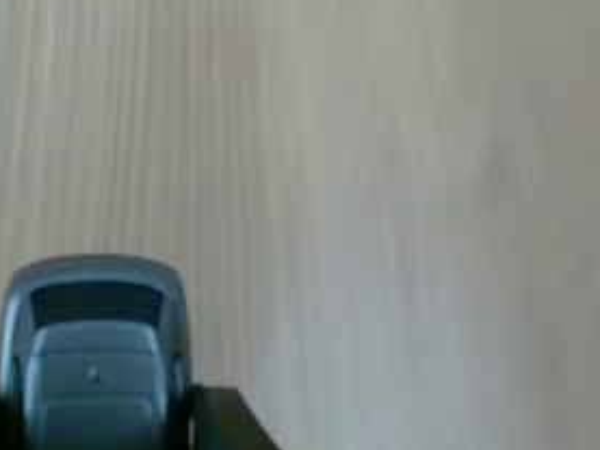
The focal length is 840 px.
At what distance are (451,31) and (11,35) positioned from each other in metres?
0.111

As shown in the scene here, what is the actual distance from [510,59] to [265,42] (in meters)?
0.066

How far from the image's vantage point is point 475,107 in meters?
0.219

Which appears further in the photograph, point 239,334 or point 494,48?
point 494,48

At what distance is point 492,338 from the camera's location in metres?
0.204

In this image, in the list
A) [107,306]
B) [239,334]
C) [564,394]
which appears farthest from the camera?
[564,394]

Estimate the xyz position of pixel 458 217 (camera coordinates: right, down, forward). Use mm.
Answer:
(37, -2, 209)

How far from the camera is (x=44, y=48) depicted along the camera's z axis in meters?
0.188

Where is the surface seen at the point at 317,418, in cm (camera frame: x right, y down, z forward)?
(0.3, 4.2, 18.7)

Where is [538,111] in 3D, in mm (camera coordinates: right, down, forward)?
(60, -30, 224)

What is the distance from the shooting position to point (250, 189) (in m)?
0.195

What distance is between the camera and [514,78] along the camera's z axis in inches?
8.83

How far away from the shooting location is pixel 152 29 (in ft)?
0.646

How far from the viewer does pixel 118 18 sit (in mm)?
195

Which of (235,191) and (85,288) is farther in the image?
(235,191)

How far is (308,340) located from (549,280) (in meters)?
0.063

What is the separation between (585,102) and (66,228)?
0.455ft

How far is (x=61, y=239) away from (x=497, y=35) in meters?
0.125

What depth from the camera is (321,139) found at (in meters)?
0.203

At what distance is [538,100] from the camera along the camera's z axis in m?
0.225

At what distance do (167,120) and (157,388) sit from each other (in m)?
0.098

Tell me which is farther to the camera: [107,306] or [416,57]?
[416,57]

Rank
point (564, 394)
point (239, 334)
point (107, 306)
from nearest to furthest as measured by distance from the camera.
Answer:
point (107, 306) < point (239, 334) < point (564, 394)
